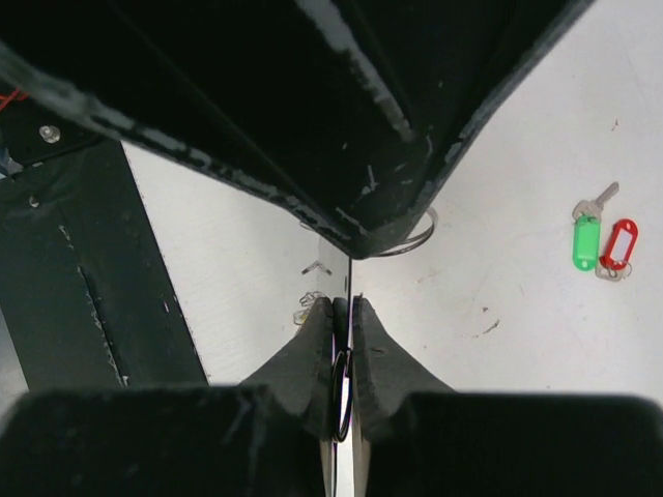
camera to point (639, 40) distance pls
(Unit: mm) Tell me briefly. The camera is 399 mm from point (639, 40).
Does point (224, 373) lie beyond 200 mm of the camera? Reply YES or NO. YES.
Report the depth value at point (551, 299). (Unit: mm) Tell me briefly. About 377 mm from the camera.
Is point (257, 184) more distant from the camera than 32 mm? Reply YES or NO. YES.
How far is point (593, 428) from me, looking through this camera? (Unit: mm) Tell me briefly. Around 30 mm.
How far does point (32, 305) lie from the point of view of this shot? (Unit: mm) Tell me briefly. I'd estimate 355 mm.
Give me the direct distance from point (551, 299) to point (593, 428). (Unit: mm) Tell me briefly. I get 388 mm.
